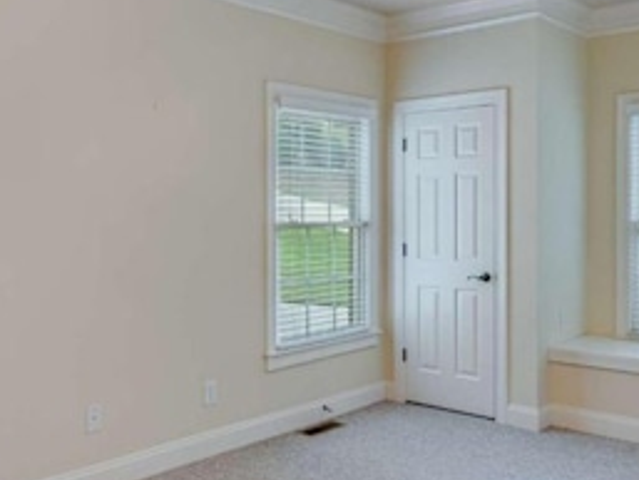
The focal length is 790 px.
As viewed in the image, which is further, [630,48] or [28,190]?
[630,48]

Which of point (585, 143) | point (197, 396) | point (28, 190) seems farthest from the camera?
point (585, 143)

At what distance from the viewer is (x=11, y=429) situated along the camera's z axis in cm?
344

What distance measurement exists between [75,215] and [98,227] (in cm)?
13

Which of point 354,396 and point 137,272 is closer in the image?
point 137,272

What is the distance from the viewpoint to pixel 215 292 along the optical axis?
424 centimetres

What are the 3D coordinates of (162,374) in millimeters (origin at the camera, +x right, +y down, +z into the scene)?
(-772, 665, 3999)

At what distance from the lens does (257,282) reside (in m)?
4.45

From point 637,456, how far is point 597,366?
1.87 feet

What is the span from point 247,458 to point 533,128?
8.05 ft

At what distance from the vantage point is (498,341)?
4.74 m

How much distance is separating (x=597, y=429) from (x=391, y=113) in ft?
7.77

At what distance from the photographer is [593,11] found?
15.9 ft

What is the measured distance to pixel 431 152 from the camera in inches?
198

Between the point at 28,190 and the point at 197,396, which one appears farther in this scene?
the point at 197,396

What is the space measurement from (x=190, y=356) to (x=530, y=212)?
2.11 metres

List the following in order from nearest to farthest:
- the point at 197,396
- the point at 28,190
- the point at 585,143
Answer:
the point at 28,190 → the point at 197,396 → the point at 585,143

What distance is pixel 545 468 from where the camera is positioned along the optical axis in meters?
3.93

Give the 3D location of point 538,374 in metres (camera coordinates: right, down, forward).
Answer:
(1.30, 0.79, 4.59)

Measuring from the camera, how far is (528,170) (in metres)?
4.56

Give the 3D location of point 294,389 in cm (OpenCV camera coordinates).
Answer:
(-14, 88, 470)

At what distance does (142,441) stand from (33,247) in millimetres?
1112

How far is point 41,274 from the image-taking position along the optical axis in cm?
351
